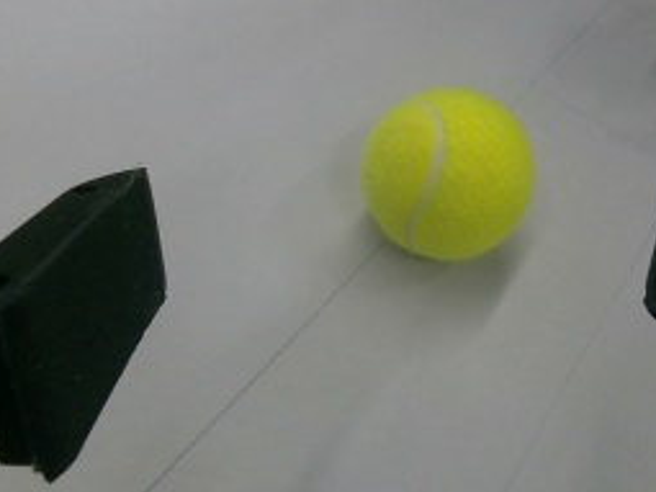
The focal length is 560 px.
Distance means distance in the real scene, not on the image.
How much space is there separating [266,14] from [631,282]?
0.240m

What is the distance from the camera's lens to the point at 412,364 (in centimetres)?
20.9

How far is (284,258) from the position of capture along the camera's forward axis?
23.2 cm

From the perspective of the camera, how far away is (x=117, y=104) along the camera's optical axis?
0.275 meters

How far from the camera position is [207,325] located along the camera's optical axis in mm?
213

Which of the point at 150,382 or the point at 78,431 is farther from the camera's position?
the point at 150,382

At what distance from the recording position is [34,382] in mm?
68

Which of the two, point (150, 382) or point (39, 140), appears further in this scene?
point (39, 140)

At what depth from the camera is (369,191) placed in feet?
0.689

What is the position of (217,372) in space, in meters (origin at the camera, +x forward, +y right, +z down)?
(0.204, -0.039, 0.045)

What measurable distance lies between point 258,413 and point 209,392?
1.9cm

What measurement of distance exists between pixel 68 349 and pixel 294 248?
163mm

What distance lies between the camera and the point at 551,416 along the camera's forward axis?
0.200m

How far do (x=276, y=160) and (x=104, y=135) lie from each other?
80 millimetres

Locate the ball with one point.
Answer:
(448, 173)

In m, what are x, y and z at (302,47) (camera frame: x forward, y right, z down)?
(0.307, -0.013, -0.108)

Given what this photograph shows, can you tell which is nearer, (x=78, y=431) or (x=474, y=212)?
(x=78, y=431)

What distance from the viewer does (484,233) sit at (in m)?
0.197
